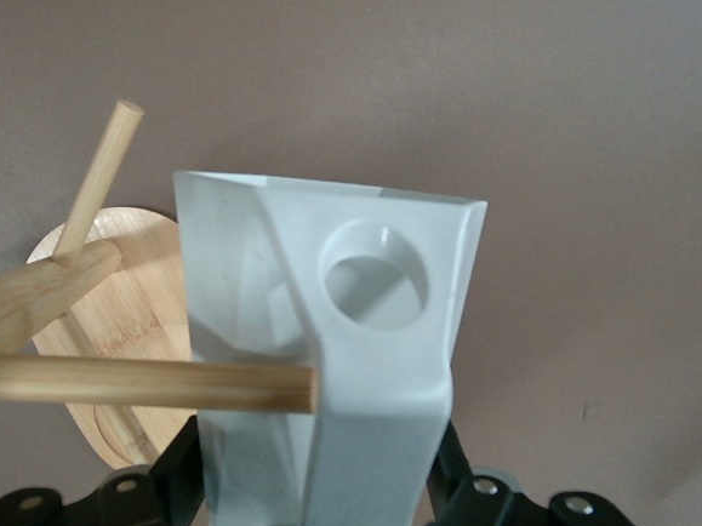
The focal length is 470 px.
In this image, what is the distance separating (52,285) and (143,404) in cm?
11.0

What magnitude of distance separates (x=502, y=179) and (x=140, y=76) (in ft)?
1.045

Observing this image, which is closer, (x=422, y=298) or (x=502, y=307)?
(x=422, y=298)

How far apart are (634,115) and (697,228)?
0.163 m

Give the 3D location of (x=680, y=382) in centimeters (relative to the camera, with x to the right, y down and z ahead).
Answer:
(39.9, 14.4, 56.2)

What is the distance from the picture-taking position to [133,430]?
0.346m

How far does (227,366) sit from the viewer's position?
0.356ft

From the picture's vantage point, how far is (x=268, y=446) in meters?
0.117

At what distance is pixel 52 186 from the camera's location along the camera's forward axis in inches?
12.70

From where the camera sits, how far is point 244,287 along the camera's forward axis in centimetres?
10.9

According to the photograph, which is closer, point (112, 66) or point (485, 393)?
point (112, 66)

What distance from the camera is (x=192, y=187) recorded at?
4.51 inches

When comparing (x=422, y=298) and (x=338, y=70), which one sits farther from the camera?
(x=338, y=70)

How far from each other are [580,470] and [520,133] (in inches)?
14.84

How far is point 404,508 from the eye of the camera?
10.2 cm

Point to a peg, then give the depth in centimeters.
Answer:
(138, 381), 10.2 centimeters

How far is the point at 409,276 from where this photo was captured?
106 millimetres

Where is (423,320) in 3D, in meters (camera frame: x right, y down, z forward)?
(0.015, 0.012, 0.098)
